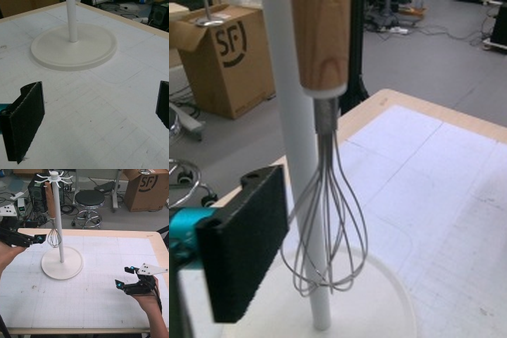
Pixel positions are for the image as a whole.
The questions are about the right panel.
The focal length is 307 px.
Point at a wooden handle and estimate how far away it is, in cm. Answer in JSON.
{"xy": [318, 42], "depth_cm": 11.1}
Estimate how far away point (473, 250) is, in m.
0.44
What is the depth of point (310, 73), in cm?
11.9
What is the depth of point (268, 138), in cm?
170.1
